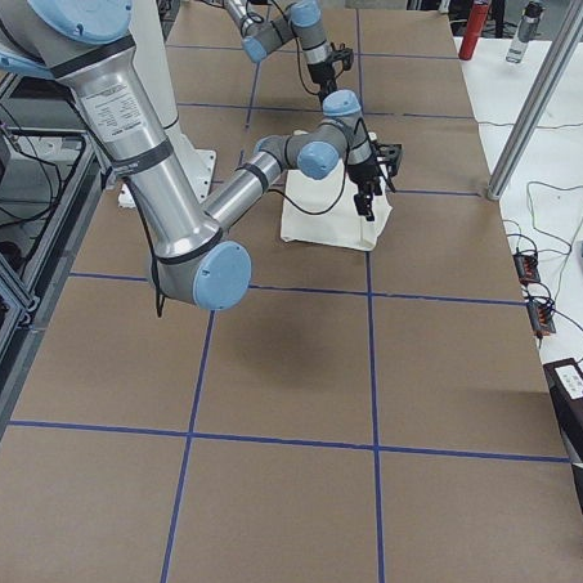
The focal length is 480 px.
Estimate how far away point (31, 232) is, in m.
2.34
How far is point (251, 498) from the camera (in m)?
0.95
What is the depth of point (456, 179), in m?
1.50
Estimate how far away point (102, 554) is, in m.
0.89
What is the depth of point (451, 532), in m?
0.91
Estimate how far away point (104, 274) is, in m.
1.27
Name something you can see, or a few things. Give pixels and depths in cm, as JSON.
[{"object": "aluminium frame post", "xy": [541, 106], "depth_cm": 116.7}, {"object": "clear water bottle", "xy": [527, 27], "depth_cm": 197.7}, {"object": "red bottle", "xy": [475, 23], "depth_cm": 197.5}]
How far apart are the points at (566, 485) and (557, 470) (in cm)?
3.2
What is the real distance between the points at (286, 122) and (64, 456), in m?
1.25
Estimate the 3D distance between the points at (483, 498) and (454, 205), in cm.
84.7
